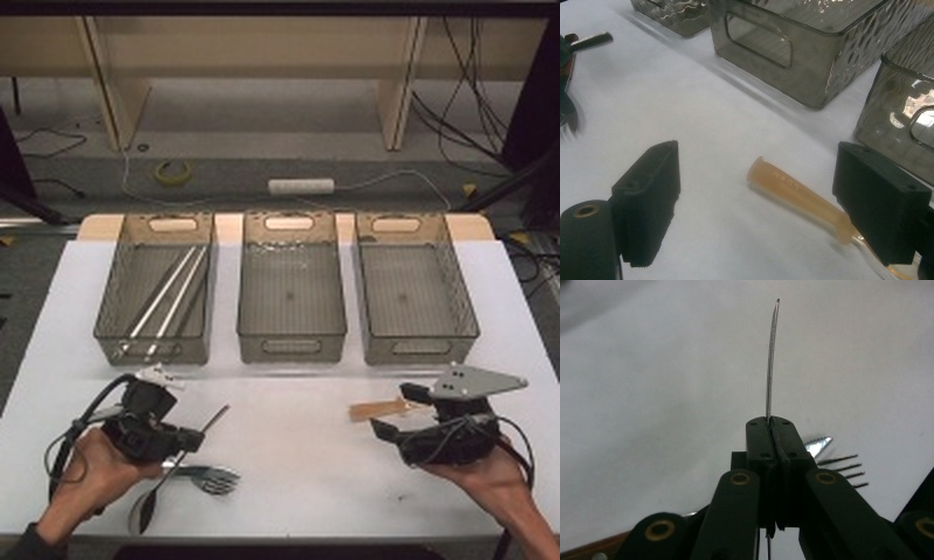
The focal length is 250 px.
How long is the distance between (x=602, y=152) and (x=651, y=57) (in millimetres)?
144

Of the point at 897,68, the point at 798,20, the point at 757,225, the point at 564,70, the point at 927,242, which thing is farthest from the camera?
the point at 798,20

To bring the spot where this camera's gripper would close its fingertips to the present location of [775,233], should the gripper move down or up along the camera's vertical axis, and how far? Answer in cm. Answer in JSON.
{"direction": "down", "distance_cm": 5.7}

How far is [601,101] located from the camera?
0.859 ft

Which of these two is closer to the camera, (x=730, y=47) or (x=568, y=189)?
(x=568, y=189)

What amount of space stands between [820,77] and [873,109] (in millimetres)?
50

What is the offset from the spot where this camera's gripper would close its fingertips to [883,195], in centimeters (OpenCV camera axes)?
(3.7, 1.0, -3.7)

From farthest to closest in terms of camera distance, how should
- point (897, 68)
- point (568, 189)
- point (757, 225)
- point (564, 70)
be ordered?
point (564, 70)
point (568, 189)
point (757, 225)
point (897, 68)

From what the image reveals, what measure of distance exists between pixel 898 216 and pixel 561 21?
497 millimetres

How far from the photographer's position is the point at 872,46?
0.792ft

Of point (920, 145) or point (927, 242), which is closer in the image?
point (927, 242)

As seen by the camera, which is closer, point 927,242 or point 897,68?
point 927,242

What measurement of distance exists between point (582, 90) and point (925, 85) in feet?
1.027

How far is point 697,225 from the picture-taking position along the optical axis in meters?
0.176

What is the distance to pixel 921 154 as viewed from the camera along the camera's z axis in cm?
17.6

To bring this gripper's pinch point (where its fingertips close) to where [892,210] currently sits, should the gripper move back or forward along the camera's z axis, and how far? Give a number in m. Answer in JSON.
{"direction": "back", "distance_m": 0.040}

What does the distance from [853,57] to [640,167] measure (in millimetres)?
209

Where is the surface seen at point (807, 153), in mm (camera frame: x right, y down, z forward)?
(49, 11, 211)

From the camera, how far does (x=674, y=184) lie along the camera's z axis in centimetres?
8.8

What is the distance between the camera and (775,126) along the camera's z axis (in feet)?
0.755

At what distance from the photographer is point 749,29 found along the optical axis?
0.325 m

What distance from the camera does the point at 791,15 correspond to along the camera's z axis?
13.71 inches

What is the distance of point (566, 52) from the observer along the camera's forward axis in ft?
0.797

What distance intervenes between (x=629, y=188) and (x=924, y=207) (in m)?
0.077

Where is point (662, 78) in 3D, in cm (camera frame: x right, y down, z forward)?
(-9.6, -6.9, 28.1)

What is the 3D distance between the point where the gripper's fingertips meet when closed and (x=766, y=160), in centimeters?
9.7

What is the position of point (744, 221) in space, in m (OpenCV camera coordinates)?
(-0.002, 0.057, 0.177)
